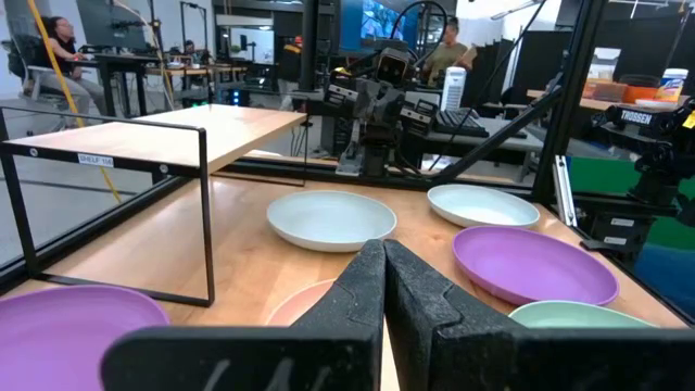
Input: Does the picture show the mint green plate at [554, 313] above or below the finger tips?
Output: below
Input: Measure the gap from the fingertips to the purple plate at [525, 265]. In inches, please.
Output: 17.3 inches
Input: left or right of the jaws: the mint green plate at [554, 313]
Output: right
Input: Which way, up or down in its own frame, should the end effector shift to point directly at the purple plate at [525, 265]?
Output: down
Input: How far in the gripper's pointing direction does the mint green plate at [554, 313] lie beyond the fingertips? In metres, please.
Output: 0.198 metres
